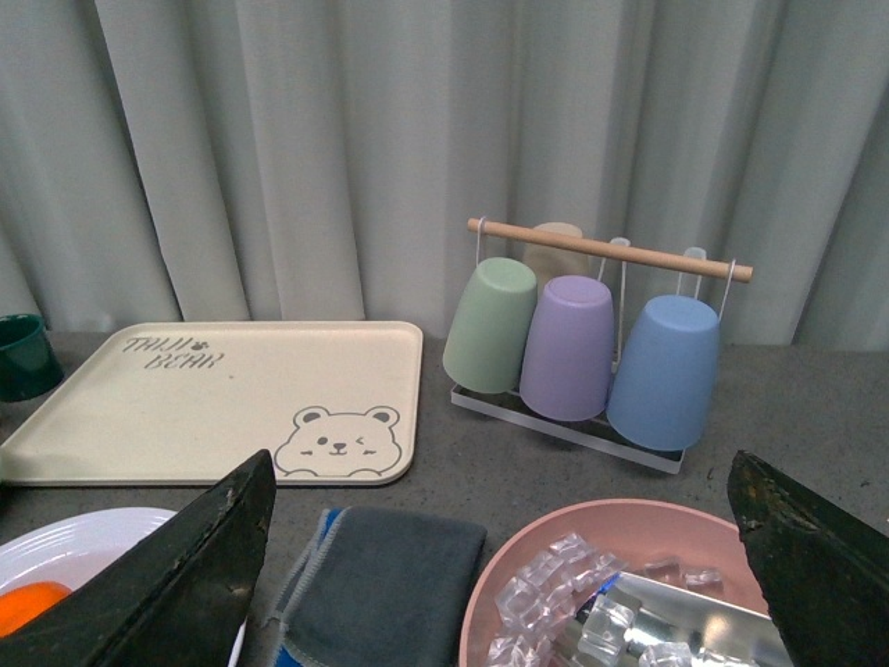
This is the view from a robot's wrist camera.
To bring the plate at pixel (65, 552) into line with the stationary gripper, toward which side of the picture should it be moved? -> right
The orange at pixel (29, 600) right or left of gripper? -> left
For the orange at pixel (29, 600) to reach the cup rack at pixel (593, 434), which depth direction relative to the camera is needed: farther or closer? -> farther
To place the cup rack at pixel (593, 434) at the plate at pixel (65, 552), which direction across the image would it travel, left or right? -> left
